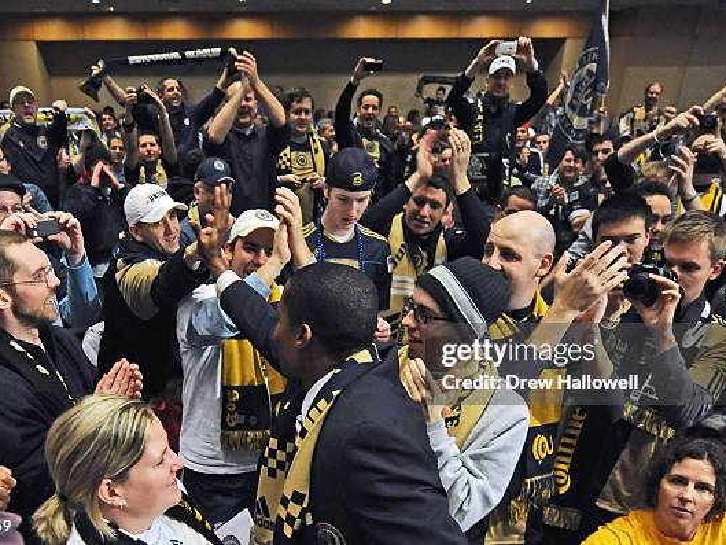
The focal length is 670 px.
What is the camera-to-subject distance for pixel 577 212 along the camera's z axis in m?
4.62

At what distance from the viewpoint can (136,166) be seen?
5.41 metres

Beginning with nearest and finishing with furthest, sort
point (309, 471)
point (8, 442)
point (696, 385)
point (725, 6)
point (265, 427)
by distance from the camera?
point (309, 471) → point (8, 442) → point (696, 385) → point (265, 427) → point (725, 6)

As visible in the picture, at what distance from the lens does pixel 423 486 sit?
1363mm

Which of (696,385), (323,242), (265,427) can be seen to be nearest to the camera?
(696,385)

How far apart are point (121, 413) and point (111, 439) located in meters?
0.07

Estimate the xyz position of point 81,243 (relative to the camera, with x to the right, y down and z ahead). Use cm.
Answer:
(-116, -12, 274)

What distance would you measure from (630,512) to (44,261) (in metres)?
2.06

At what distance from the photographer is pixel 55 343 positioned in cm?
211

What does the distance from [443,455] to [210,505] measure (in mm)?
1273

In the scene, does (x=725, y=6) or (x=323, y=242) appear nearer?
(x=323, y=242)

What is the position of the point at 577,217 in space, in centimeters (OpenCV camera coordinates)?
(144, -37, 452)

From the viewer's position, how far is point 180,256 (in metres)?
2.24

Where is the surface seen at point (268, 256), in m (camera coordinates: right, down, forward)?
(-0.36, -0.06, 2.56)

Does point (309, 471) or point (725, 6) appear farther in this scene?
point (725, 6)

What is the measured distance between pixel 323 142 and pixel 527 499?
14.0 ft

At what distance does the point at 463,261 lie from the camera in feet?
6.00

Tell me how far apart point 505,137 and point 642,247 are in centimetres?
289

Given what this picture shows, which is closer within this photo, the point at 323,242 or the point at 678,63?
the point at 323,242

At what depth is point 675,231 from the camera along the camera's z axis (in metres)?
2.37

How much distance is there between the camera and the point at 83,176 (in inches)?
207

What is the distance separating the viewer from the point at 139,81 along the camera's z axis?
1513 centimetres

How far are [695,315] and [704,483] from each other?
0.55 m
